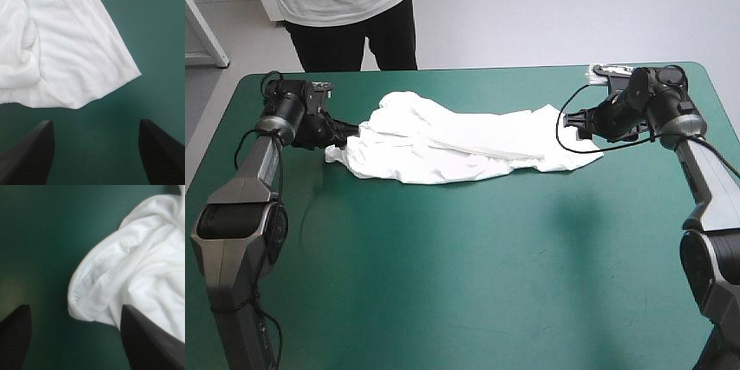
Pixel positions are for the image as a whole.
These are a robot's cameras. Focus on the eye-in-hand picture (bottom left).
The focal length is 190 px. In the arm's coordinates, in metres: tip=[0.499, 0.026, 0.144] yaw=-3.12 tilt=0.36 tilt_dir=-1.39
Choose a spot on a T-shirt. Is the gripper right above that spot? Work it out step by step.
T-shirt: at (139, 270)
Spot straight below the gripper: (80, 303)
Gap right in the image ≈ 0.051 m
Gap up in the image ≈ 0.028 m
Image right, in the arm's axes = (cos(yaw), sin(yaw)) = (cos(-3.12), sin(-3.12)) = (-1.000, -0.022)
Image up, in the arm's axes = (-sin(yaw), cos(yaw)) = (0.022, -1.000)
Move = gap right × image right + gap up × image up = 0.051 × (-1.000, -0.022) + 0.028 × (0.022, -1.000) = (-0.050, -0.029) m
New position = tip + move = (0.499, 0.026) + (-0.050, -0.029) = (0.449, -0.003) m
Distance to move = √((-0.050)² + (-0.029)²) = 0.058 m
Lined up (within 0.02 m)? 0.058 ≥ 0.02, so no
